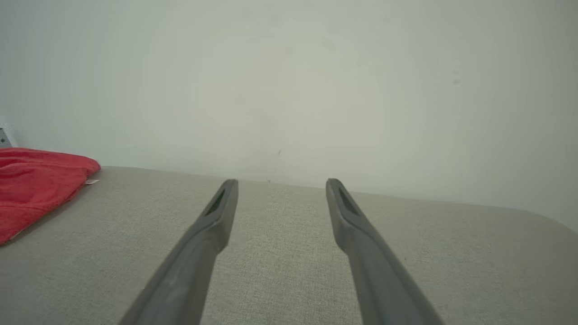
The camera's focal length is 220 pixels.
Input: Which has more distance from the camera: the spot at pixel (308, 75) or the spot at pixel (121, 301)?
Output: The spot at pixel (308, 75).
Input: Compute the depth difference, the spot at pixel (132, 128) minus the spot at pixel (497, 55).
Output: Around 24.6 cm.
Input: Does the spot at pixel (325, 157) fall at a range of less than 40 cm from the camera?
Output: No.
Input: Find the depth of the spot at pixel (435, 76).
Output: Around 43.9 cm.
